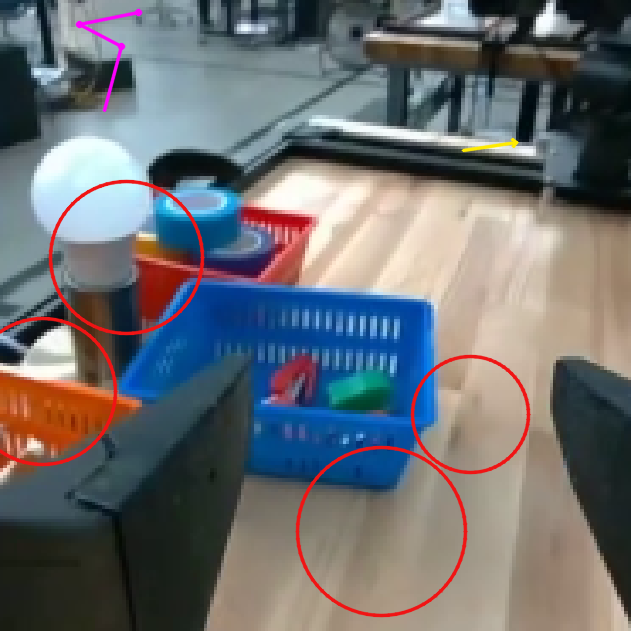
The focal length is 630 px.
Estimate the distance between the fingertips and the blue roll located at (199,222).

34.6 centimetres

